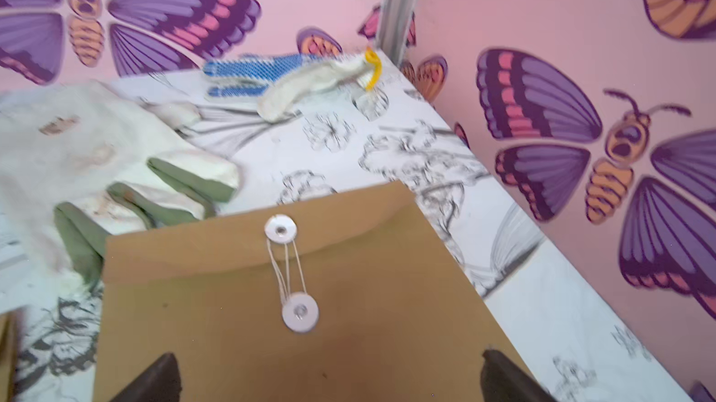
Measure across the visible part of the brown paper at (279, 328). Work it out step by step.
Real size ≈ 25.6 cm
Edge pixels: (101, 328), (500, 328)
Size in the image = 500 - 101 = 399 px
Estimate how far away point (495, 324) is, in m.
0.21
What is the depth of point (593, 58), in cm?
25.1
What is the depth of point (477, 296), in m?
0.22
